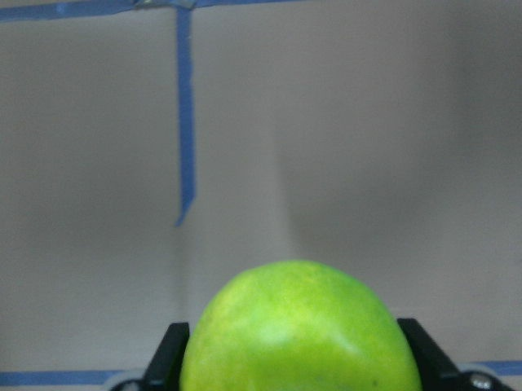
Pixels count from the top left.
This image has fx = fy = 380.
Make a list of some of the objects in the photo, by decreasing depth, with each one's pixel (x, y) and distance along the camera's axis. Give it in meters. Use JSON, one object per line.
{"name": "blue tape", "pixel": [90, 377], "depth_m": 0.268}
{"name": "blue tape", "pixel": [502, 368], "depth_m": 0.262}
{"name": "blue tape", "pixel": [187, 148], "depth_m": 0.256}

